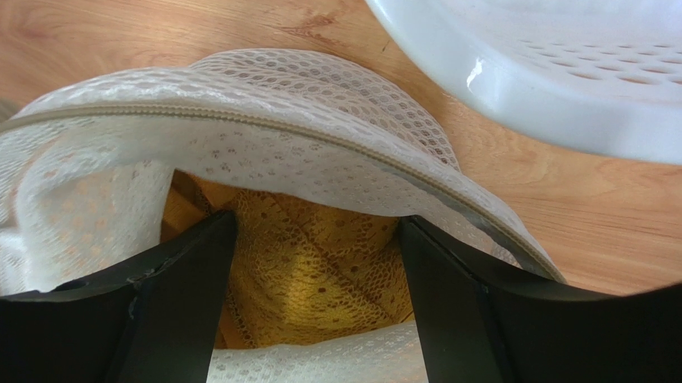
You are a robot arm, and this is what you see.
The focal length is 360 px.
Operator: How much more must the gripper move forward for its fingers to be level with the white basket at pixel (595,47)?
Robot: Around 3.1 centimeters
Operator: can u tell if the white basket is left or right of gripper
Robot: Right
